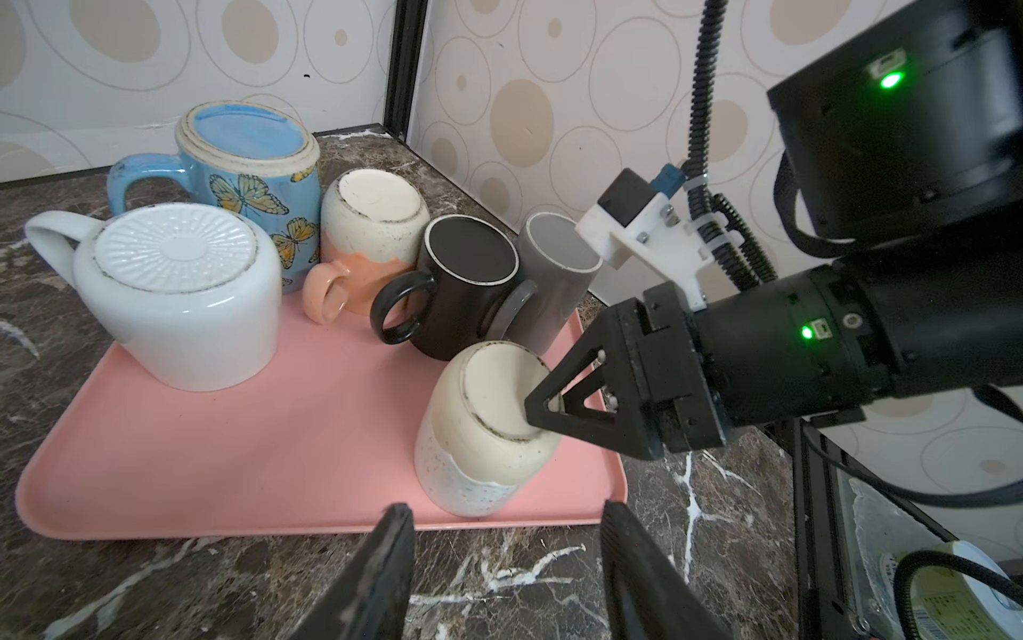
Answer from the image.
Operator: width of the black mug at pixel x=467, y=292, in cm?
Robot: ~8.5 cm
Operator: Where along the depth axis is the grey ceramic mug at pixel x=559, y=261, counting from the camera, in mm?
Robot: ~291 mm
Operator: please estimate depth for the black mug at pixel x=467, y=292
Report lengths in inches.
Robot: ~10.7 in
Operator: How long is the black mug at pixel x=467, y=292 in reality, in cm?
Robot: ~12.1 cm
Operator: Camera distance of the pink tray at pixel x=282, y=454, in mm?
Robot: ~239 mm
